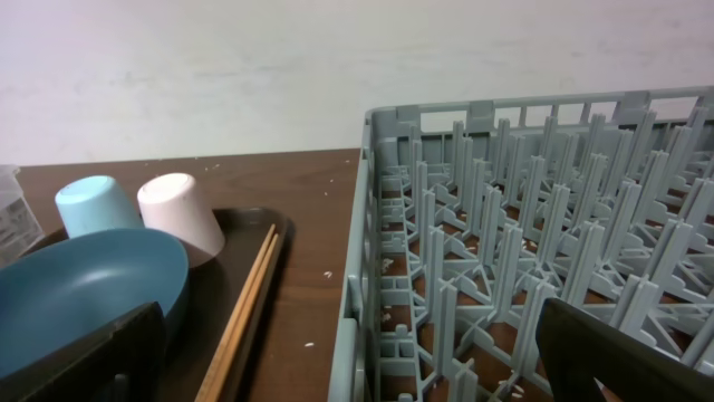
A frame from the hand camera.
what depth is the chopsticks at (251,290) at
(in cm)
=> Approx. 33.2 cm.
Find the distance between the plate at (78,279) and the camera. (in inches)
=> Approx. 13.8 in.
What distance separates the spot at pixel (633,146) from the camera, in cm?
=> Approx. 42.8 cm.
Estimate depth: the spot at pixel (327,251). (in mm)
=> Approx. 385 mm.
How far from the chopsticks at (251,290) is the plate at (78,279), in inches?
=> Approx. 7.0 in.
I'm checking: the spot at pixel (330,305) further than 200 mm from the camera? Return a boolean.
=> True
